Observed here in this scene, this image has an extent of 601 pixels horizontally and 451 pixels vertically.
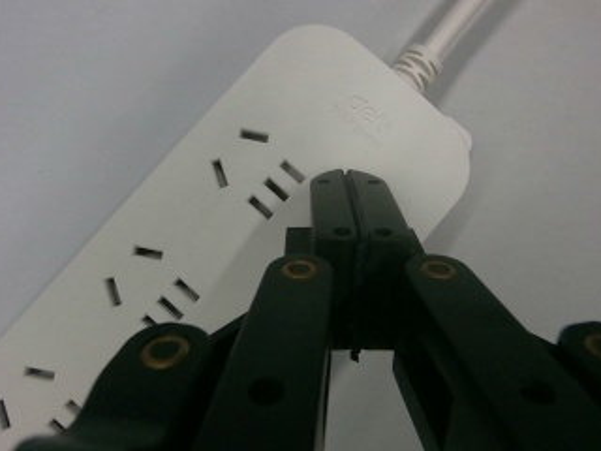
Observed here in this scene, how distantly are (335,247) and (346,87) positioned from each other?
53 millimetres

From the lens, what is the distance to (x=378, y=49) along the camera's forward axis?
0.14m

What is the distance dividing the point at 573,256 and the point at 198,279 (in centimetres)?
12.7

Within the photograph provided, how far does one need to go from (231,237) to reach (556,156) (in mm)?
117

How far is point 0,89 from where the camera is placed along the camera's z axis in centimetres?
14.6

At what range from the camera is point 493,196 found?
14.1cm

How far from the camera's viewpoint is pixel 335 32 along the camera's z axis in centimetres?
11.3

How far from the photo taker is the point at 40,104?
14.6 centimetres

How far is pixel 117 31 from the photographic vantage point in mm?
147

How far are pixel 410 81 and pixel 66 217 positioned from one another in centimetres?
12.3

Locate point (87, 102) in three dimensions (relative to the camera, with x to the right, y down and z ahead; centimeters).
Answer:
(-7.5, -4.3, 14.6)

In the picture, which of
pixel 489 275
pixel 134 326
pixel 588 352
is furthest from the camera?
pixel 489 275

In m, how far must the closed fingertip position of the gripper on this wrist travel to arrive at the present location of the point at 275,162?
0.02

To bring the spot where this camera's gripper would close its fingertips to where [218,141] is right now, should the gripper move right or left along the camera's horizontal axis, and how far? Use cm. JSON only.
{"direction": "left", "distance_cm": 3.1}

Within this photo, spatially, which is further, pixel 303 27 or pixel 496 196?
pixel 496 196

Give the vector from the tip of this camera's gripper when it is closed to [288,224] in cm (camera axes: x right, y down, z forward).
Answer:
(-1.2, 0.4, 0.3)

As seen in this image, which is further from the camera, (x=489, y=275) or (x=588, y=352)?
(x=489, y=275)

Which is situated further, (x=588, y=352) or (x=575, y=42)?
(x=575, y=42)

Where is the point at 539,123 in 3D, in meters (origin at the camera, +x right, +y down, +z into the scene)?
(0.086, -0.037, 0.142)

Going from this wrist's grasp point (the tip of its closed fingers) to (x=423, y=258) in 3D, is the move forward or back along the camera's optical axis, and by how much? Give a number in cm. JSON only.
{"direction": "back", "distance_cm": 2.8}

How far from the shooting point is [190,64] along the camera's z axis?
14.6cm

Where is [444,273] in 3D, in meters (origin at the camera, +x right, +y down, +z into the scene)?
(0.027, 0.009, 0.075)

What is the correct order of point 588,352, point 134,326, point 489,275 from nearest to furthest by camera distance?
point 588,352 < point 134,326 < point 489,275

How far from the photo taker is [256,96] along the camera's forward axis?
11.2 centimetres

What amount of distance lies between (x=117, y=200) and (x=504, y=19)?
0.15 meters

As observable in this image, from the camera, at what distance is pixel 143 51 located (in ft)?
0.48

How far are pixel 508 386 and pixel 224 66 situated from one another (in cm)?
13.3
